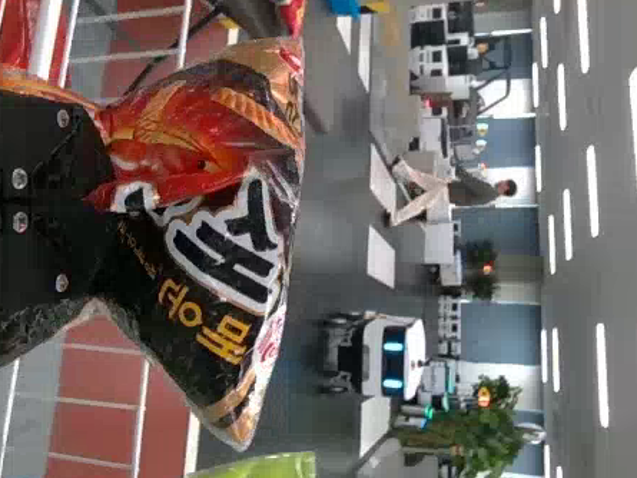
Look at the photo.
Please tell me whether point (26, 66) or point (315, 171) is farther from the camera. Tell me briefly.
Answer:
That's point (315, 171).
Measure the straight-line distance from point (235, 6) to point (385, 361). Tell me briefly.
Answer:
They're about 3348mm apart.
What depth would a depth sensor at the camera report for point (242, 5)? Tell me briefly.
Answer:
1024mm, roughly.
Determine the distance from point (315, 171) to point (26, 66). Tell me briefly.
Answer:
roughly 3656mm
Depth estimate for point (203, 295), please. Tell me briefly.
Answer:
I'd say 164mm.
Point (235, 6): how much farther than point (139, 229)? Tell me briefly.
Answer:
That's about 858mm.
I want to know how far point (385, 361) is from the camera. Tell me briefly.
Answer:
It's 4049mm away.
